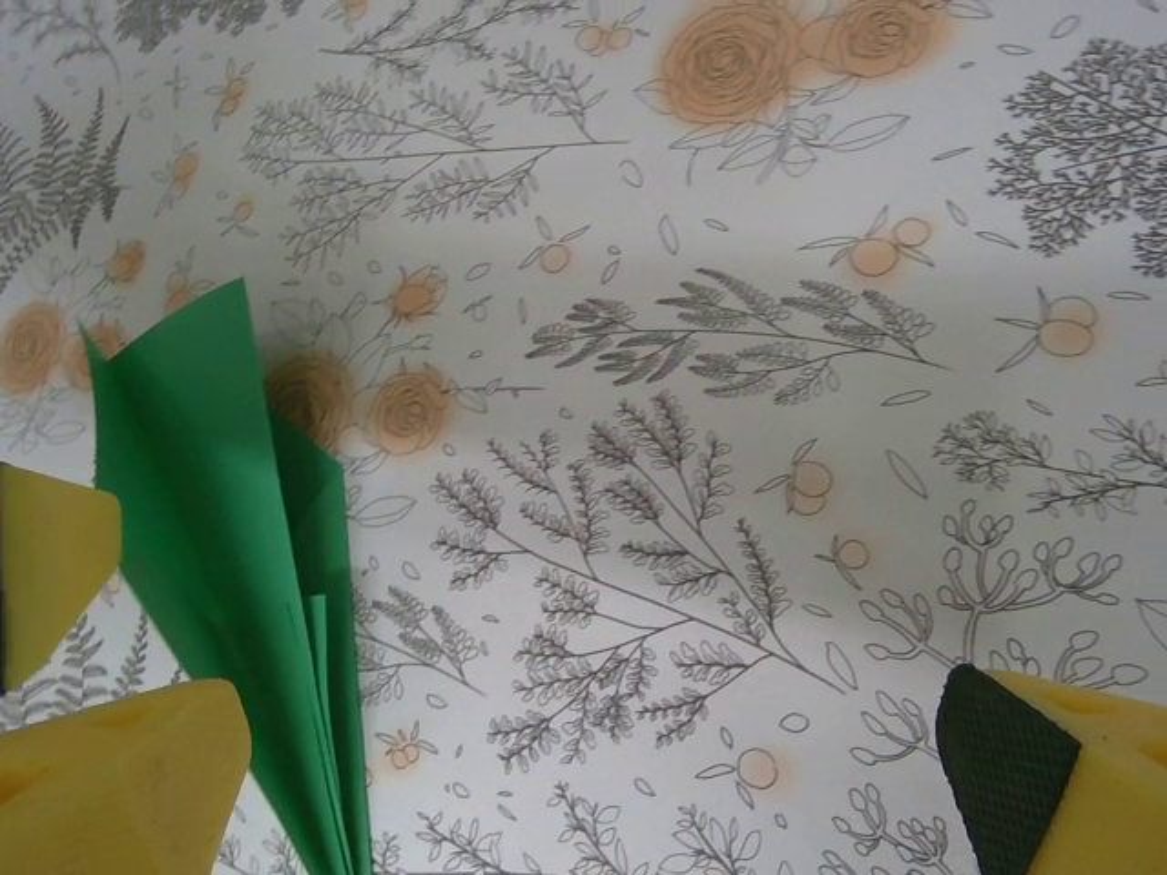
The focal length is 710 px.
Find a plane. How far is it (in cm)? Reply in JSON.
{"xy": [230, 547], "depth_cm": 20.9}
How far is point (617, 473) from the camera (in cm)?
19.3
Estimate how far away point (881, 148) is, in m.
0.189
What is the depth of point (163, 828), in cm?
7.6
